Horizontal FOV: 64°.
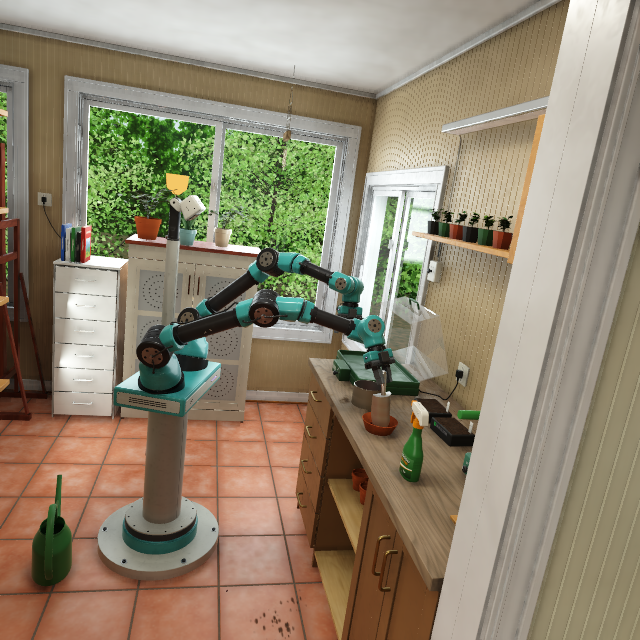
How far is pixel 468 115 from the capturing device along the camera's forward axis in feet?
7.69

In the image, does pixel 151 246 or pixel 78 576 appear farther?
pixel 151 246

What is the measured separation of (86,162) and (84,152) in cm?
6.5

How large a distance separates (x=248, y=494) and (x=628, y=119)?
8.487 ft

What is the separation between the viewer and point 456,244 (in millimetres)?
2017

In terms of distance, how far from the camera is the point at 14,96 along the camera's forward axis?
3.25 metres

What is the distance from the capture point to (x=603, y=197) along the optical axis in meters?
0.76

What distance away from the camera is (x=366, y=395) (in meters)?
1.99

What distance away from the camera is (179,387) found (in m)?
2.02

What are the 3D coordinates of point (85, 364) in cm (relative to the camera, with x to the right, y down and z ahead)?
(-154.2, 29.3, 333.7)

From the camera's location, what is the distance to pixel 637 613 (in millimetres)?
1033

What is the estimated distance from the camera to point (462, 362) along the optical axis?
87.17 inches

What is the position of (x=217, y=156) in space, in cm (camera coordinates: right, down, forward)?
(-73.0, -116.5, 361.5)

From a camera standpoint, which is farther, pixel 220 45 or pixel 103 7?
pixel 220 45

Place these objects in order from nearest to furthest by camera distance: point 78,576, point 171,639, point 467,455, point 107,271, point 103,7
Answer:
point 467,455, point 171,639, point 78,576, point 103,7, point 107,271

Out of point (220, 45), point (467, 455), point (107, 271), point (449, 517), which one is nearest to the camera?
point (449, 517)

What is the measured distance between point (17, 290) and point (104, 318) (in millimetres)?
694

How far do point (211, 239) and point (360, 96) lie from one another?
1504 millimetres

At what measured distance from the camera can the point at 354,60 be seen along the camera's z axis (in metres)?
2.92

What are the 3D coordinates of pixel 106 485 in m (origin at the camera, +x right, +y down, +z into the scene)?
(-1.152, 0.893, 2.738)

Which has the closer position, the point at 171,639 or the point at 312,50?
the point at 171,639

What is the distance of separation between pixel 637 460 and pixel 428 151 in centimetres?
216.4

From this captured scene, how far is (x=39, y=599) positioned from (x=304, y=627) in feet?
3.39
